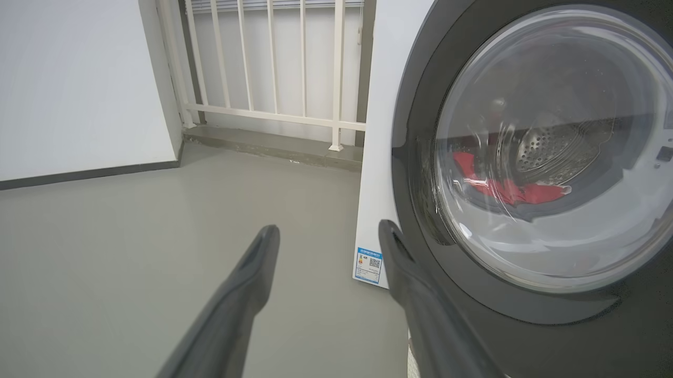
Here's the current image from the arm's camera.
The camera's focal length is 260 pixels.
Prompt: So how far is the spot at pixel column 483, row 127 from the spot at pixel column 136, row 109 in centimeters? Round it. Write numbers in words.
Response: One hundred forty-three centimetres.

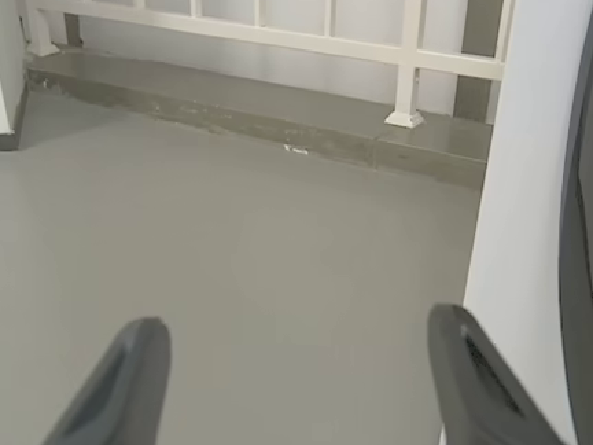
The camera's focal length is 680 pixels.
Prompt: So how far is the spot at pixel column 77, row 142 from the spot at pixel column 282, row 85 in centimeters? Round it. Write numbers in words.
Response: Forty-eight centimetres.

